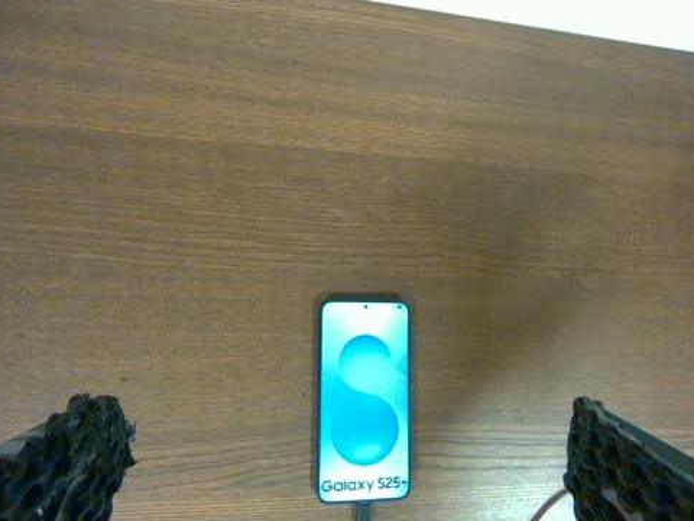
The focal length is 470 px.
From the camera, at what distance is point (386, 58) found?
430mm

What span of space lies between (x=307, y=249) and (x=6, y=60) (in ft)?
0.906

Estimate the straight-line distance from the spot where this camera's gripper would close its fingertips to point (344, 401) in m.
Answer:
0.290

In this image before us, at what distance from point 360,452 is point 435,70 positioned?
0.345 meters

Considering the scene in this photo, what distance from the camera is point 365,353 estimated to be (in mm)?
382

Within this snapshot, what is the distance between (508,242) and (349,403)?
0.668 ft

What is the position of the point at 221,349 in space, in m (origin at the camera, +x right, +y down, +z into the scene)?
(-0.098, 0.070, 0.370)

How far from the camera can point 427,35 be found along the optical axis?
44.1 centimetres

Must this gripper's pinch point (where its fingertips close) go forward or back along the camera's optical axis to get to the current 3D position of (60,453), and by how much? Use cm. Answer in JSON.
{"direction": "back", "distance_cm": 1.9}

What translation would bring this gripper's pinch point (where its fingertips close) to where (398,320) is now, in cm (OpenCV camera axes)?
(4.2, 1.6, 29.5)

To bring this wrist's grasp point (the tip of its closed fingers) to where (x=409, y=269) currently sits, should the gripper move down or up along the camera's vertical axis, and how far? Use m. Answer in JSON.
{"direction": "up", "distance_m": 0.026}

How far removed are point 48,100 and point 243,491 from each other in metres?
0.340

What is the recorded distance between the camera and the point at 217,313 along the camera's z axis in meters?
0.373

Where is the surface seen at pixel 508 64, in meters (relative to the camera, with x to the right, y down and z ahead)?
(0.158, -0.192, 0.454)

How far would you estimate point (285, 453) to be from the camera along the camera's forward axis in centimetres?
36.9

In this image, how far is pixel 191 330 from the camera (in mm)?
368

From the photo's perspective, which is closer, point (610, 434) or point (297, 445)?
point (610, 434)

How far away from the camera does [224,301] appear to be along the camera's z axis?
1.231 feet

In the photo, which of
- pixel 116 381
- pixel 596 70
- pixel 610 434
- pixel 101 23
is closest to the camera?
pixel 610 434

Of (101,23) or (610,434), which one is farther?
(101,23)

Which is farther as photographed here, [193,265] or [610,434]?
[193,265]

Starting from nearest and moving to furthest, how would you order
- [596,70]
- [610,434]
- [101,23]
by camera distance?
[610,434] < [101,23] < [596,70]

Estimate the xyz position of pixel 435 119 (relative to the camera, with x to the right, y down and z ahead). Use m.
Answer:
(0.082, -0.130, 0.431)

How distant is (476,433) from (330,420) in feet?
0.426

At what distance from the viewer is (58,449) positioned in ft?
0.250

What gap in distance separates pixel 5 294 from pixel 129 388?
113mm

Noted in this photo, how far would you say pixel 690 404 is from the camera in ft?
1.456
